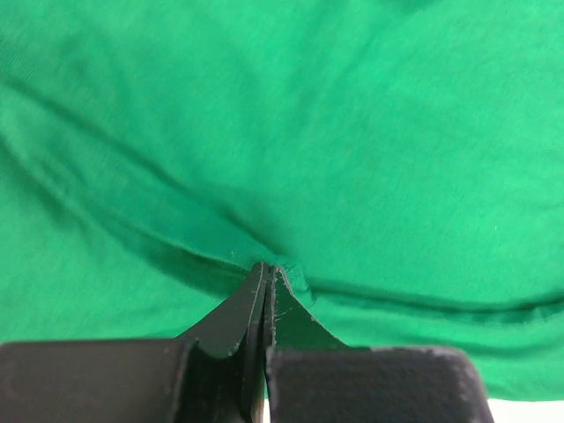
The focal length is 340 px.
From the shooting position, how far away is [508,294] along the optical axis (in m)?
0.27

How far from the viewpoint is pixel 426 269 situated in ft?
0.79

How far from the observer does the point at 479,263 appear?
250 millimetres

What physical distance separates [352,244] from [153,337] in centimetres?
14.0

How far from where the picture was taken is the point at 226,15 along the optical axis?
6.50 inches

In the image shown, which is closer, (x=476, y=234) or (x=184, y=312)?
(x=184, y=312)

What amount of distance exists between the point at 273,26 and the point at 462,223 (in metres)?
0.17

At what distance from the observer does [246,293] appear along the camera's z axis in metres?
0.11

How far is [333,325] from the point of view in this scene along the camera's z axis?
23.3 cm

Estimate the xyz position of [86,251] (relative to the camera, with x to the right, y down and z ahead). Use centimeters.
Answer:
(-11.1, 2.1, 18.8)

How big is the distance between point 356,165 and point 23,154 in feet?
0.57

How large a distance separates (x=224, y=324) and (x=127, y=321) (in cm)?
15.3

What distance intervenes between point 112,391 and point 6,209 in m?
0.19

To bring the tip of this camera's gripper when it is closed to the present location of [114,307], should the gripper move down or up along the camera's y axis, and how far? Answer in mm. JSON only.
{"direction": "down", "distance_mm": 31}

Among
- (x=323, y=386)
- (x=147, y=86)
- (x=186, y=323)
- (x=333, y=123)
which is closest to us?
(x=323, y=386)

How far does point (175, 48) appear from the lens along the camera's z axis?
16.6 cm

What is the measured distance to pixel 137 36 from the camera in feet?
0.53

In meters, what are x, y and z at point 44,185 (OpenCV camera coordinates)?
(-0.123, -0.015, 0.172)

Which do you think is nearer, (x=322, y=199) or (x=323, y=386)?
(x=323, y=386)

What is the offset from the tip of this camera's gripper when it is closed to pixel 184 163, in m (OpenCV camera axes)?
(-0.047, -0.052, 0.036)

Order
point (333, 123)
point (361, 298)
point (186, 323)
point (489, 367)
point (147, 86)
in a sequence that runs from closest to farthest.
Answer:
point (147, 86), point (333, 123), point (186, 323), point (361, 298), point (489, 367)

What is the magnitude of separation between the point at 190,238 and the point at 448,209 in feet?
0.55

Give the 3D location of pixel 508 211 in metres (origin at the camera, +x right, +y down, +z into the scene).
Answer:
(0.155, -0.002, 0.239)

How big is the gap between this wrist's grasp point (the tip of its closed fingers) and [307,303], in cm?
8.3

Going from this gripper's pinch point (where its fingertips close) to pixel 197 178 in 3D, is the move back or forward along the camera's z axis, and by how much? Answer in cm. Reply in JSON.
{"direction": "forward", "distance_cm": 4.0}

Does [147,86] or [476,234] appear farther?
[476,234]

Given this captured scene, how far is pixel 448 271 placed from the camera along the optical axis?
0.25 metres
